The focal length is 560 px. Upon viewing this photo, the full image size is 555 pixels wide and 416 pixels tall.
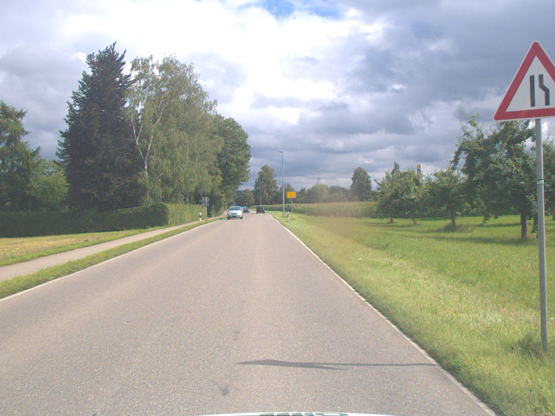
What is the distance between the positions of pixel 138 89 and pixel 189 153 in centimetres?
1225

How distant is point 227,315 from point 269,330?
1.10m

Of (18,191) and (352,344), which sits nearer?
(352,344)

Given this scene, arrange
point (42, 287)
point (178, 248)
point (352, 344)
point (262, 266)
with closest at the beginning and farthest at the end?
point (352, 344) → point (42, 287) → point (262, 266) → point (178, 248)

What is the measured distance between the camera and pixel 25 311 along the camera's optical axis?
27.7 ft

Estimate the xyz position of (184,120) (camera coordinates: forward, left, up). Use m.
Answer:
(76.22, 12.66, 11.34)

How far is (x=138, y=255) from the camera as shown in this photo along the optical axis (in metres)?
17.8

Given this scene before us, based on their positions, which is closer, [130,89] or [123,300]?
[123,300]

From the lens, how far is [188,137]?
73.0 meters

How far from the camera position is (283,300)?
357 inches

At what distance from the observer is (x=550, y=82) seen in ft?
15.6

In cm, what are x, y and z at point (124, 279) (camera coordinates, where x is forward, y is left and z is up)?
(1201, 330, -146)

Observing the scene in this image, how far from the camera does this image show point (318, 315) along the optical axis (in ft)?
25.9

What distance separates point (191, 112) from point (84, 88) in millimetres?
17372

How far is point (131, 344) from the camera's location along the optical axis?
615 cm

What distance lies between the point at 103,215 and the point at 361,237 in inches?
1720

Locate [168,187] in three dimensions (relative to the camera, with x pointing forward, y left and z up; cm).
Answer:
(6687, 1309, 240)

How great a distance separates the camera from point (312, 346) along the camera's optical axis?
20.0 feet

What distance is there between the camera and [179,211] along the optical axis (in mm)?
70010

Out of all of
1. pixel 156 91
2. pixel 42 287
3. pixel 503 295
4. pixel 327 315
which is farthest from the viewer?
pixel 156 91

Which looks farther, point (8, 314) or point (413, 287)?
point (413, 287)

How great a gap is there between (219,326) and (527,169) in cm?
2620

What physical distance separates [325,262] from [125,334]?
8.80 metres
